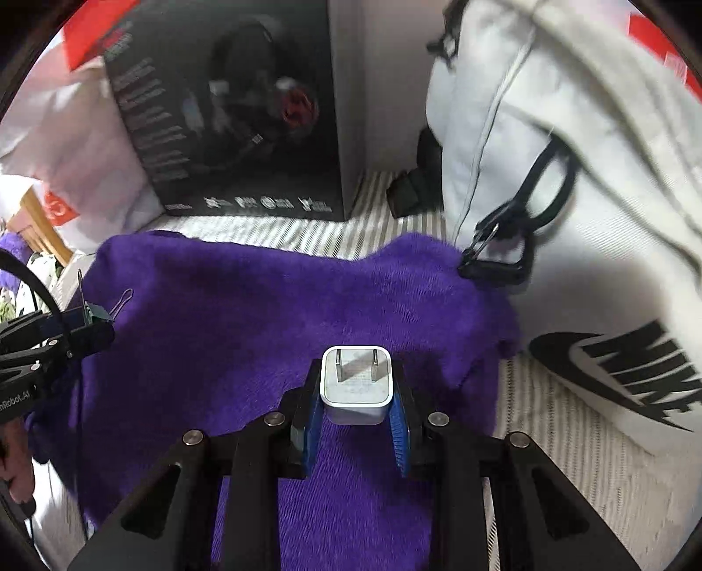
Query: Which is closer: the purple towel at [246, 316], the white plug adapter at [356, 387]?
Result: white plug adapter
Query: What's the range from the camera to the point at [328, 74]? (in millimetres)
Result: 115
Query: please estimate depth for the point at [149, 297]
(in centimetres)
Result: 17.5
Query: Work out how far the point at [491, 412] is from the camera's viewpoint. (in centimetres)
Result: 9.7
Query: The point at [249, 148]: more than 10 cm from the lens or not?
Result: Yep
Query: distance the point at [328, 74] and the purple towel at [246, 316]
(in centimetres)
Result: 15.8
